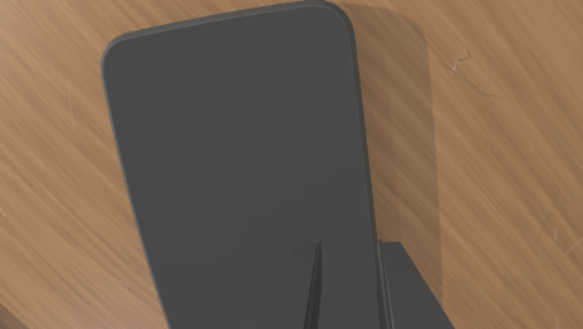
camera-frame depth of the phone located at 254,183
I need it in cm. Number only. 14
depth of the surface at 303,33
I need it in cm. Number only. 13
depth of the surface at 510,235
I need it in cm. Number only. 15
